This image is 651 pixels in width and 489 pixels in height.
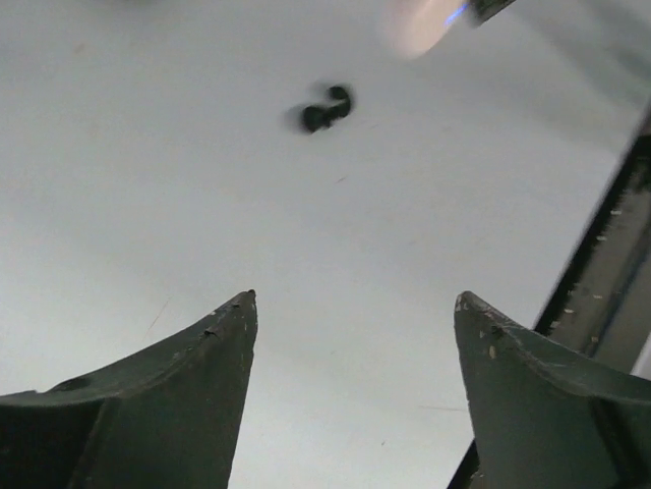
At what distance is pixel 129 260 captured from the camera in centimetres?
34.1

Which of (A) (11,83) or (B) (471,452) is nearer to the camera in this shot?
(A) (11,83)

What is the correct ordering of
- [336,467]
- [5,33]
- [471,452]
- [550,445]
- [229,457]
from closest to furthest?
[550,445]
[229,457]
[5,33]
[336,467]
[471,452]

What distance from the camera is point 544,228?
16.49 inches

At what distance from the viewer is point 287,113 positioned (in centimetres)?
35.9

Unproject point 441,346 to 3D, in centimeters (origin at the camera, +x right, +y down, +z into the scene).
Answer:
(10.9, 9.6, 40.2)

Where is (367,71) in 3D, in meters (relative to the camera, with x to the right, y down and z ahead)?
(0.036, -0.147, 0.371)

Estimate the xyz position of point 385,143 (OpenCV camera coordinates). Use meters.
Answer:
(0.052, -0.088, 0.378)

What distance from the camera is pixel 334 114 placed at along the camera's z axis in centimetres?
36.2

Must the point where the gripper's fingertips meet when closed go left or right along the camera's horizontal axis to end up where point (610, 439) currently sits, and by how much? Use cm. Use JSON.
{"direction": "right", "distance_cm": 2.4}

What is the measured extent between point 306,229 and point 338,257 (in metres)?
0.036

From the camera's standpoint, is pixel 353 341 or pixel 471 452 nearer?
pixel 353 341

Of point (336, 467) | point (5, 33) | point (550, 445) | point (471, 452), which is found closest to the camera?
point (550, 445)

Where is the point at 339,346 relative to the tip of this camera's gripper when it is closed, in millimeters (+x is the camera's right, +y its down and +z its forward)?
(2, 69, 231)

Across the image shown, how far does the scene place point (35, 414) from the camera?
0.050 m

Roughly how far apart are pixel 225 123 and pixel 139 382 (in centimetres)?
29.8

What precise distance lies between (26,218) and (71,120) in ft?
0.250

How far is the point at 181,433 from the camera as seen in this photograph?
0.086 m

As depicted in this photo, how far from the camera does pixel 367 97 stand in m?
0.372

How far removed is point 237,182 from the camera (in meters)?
0.354

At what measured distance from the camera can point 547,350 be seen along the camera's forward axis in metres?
0.089

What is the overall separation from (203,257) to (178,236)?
24 millimetres

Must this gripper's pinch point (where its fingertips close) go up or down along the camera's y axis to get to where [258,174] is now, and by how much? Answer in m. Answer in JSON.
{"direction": "up", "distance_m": 0.075}

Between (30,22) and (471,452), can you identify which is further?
(471,452)

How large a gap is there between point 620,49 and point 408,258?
31.7cm

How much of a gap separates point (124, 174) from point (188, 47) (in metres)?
0.108

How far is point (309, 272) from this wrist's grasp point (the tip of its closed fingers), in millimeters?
223
